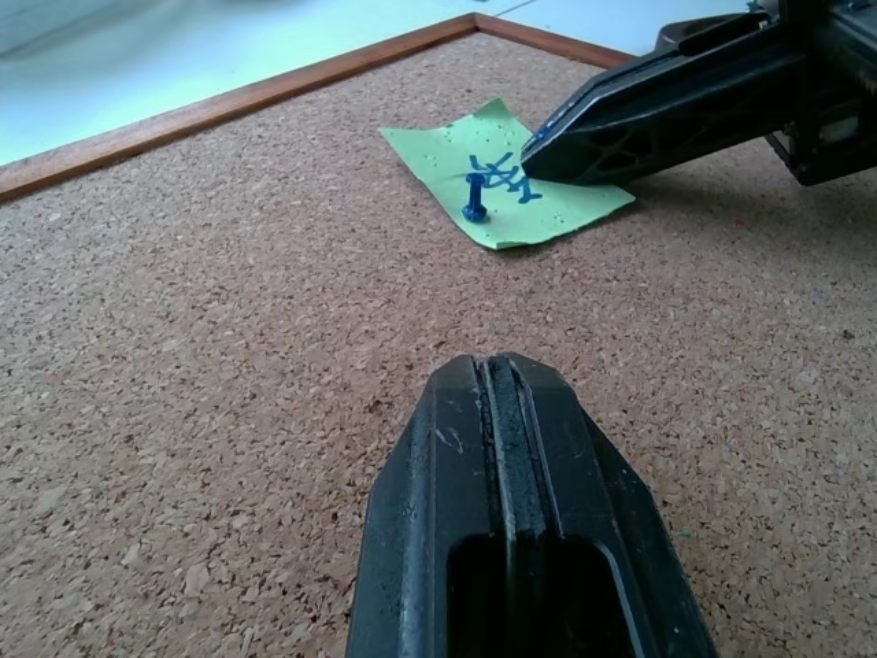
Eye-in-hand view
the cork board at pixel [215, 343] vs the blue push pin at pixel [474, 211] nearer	cork board
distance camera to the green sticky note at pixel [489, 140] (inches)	7.5
